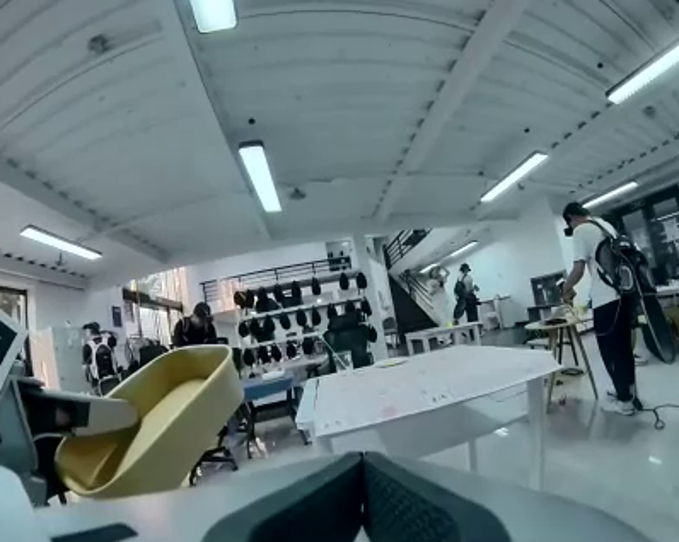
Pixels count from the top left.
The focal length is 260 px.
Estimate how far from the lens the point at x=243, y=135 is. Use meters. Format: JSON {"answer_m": 2.363}
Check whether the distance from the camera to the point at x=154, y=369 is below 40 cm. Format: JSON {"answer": true}
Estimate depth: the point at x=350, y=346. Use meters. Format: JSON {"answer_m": 2.654}
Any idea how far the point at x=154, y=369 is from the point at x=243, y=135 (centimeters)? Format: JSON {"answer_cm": 265.7}
